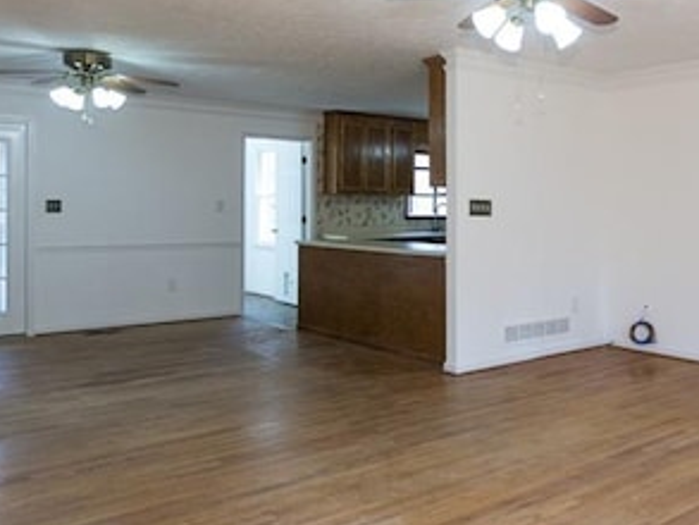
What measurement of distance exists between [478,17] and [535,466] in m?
2.14

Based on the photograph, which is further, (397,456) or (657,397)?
(657,397)

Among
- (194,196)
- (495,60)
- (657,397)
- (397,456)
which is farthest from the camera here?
(194,196)

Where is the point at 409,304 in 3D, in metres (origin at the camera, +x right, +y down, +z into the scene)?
(0.52, 0.34, 5.88)

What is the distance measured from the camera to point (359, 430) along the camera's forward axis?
4063mm

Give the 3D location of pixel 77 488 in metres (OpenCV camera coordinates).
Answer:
(-1.15, 0.98, 3.49)

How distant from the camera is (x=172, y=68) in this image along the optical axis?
618 cm

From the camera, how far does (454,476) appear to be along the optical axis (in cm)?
332

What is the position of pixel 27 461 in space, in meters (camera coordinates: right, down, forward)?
(-1.50, 0.95, 3.88)

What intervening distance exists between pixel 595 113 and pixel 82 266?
522cm

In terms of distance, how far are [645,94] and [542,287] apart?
1838mm

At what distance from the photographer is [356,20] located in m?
4.31

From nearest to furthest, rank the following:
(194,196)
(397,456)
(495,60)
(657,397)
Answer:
1. (397,456)
2. (657,397)
3. (495,60)
4. (194,196)

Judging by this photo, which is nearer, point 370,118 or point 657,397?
point 657,397

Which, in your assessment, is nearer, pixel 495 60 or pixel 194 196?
pixel 495 60

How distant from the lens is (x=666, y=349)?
220 inches

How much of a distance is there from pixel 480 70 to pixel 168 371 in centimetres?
325

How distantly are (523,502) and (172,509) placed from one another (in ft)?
4.73

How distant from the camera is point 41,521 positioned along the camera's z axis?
3.16 meters

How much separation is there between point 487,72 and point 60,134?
174 inches

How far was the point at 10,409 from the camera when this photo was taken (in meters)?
4.86

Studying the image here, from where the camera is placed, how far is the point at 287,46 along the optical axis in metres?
5.15

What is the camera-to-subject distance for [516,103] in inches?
213
